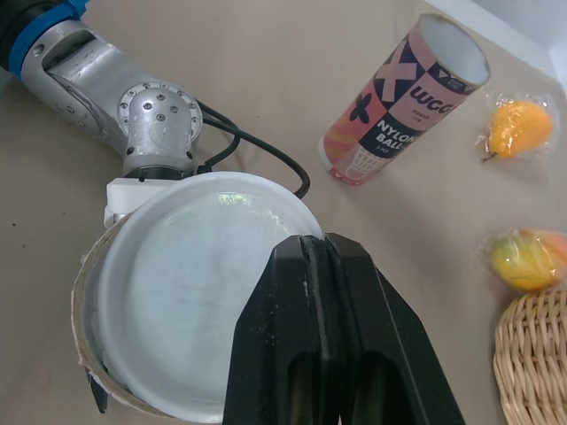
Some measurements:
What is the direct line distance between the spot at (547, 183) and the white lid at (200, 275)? Somewhere around 579 mm.
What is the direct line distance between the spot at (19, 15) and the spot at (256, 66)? Somewhere around 210 mm.
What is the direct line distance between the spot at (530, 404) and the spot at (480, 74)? Somewhere around 271 mm.
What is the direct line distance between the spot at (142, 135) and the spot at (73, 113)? Somewhere around 56 mm.
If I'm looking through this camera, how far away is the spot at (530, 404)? I'd say 290 mm.
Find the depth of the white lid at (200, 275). 106 mm, roughly.
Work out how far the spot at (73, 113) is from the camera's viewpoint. 238 mm from the camera.
